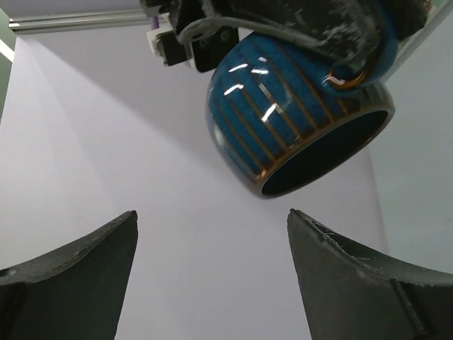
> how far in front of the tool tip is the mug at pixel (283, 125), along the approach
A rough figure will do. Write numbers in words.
Eleven millimetres.
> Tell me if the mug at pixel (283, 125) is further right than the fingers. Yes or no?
Yes.
